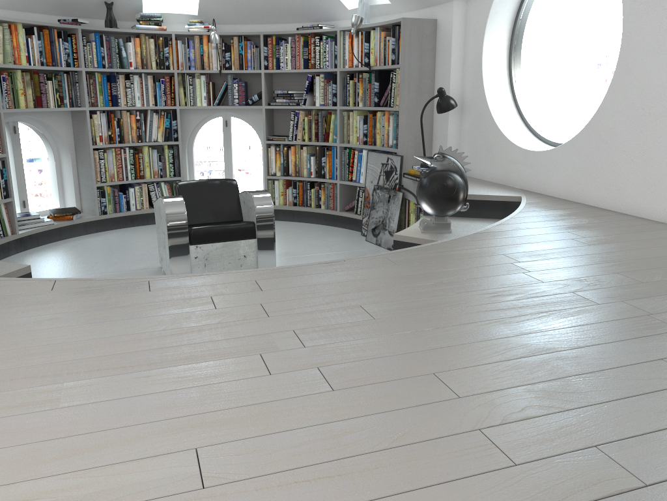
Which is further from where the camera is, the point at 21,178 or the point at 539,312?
the point at 21,178

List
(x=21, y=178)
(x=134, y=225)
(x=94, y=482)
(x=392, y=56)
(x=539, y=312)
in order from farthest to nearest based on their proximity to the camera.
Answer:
(x=21, y=178) → (x=134, y=225) → (x=392, y=56) → (x=539, y=312) → (x=94, y=482)

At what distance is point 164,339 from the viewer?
5.60 ft

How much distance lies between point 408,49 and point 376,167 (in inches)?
44.8

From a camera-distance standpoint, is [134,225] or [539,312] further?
[134,225]

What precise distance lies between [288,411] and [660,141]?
2.87 meters

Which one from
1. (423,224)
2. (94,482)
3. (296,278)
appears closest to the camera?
(94,482)

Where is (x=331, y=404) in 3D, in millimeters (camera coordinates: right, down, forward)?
(-4, 399, 1344)

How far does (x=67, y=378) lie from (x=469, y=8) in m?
4.50

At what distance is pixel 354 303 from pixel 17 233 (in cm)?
438

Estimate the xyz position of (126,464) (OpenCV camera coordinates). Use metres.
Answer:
(-0.40, 0.45, 1.13)

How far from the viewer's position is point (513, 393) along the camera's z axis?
4.58ft

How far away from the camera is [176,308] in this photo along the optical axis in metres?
1.95

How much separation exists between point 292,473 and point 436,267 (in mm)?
1450

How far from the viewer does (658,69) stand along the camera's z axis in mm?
3206

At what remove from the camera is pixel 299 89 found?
650 centimetres

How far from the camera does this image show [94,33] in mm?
5754

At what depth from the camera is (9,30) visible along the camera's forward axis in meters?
5.09

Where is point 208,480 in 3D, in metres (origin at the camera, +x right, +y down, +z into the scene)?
(-0.23, 0.46, 1.08)

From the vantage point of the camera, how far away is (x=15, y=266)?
9.99 ft

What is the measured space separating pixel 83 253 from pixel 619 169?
442 centimetres

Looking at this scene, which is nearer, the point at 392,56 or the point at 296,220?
the point at 392,56

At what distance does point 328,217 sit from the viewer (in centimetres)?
632
